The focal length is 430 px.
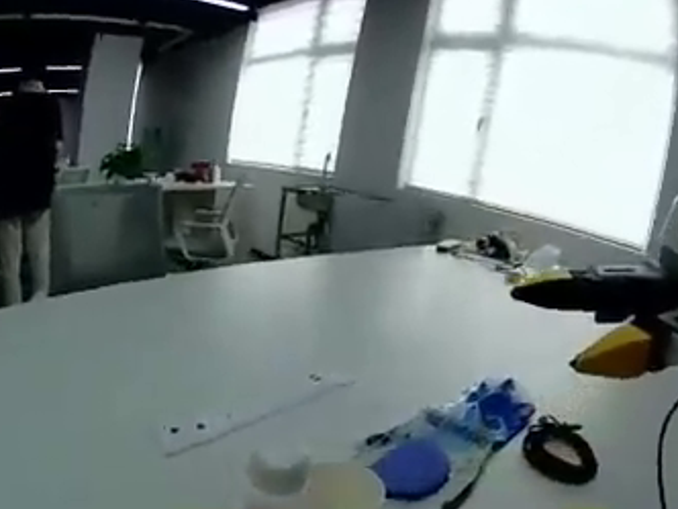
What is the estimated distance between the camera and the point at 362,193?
3363 millimetres

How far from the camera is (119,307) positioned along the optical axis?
79.7cm

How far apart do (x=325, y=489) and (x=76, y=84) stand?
6.509m

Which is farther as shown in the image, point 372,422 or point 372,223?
point 372,223

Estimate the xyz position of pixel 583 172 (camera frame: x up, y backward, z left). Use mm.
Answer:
(532, -2201, -1388)

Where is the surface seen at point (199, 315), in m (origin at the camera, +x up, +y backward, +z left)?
(-0.109, -0.795, 0.272)

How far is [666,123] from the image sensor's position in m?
1.816

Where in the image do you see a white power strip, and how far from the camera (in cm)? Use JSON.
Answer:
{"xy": [229, 422], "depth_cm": 48.5}

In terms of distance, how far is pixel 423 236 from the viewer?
298.3cm

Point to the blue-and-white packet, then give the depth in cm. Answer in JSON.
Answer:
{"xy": [429, 460], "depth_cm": 42.4}

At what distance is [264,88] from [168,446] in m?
4.375

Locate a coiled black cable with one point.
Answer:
(560, 450)

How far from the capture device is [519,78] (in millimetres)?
2441

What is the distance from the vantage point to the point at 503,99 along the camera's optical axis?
8.321 ft

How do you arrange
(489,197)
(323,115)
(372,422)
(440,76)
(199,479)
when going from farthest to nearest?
1. (323,115)
2. (440,76)
3. (489,197)
4. (372,422)
5. (199,479)

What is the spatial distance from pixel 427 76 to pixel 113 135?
4.381 meters

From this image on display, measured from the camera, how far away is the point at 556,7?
7.244 feet

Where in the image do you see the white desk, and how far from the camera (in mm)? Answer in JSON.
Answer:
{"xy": [47, 440], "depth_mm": 388}

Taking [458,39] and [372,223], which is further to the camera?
[372,223]

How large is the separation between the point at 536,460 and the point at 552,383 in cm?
27.2

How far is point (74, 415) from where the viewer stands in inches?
17.46
